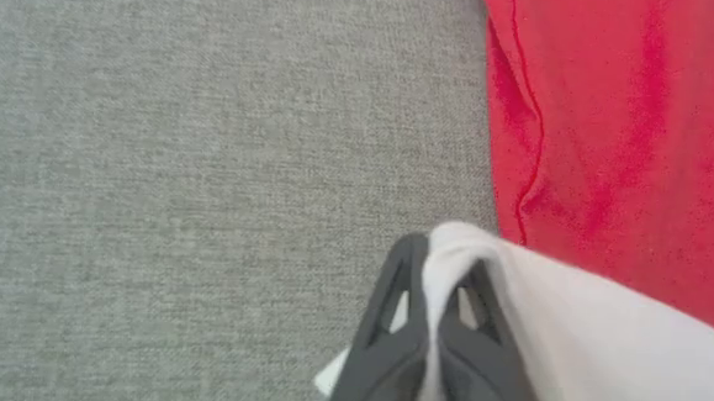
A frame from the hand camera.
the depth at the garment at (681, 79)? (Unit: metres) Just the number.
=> 0.195
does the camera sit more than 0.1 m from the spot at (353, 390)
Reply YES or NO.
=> NO
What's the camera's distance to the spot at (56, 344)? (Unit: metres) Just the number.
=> 0.143
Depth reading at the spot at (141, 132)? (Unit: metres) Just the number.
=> 0.165
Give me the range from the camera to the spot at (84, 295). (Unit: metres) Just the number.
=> 0.147
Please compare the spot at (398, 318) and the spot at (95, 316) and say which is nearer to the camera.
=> spot at (398, 318)
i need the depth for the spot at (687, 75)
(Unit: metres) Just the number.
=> 0.197
